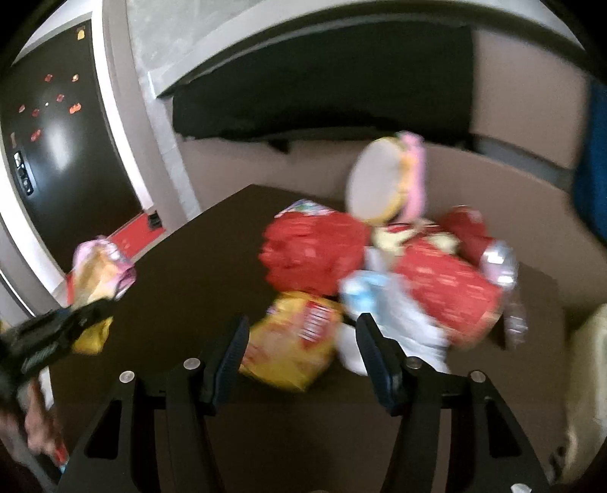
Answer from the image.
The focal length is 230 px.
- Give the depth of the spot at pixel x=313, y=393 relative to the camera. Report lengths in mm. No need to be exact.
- 152 millimetres.
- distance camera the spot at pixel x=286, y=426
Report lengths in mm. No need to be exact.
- 133 millimetres.
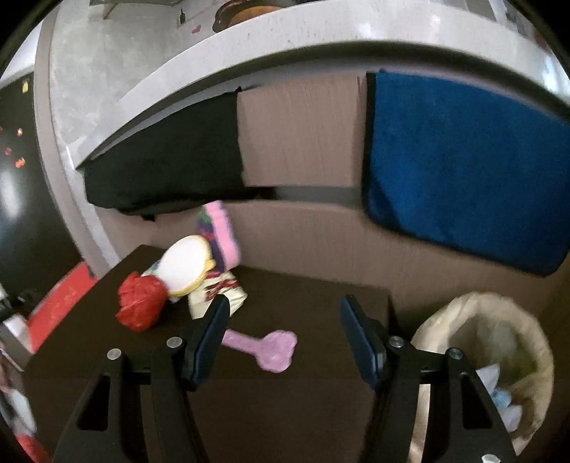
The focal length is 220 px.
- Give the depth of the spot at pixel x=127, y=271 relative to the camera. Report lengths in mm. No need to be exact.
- 399 millimetres.
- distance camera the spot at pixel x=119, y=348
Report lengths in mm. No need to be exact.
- 233 millimetres.
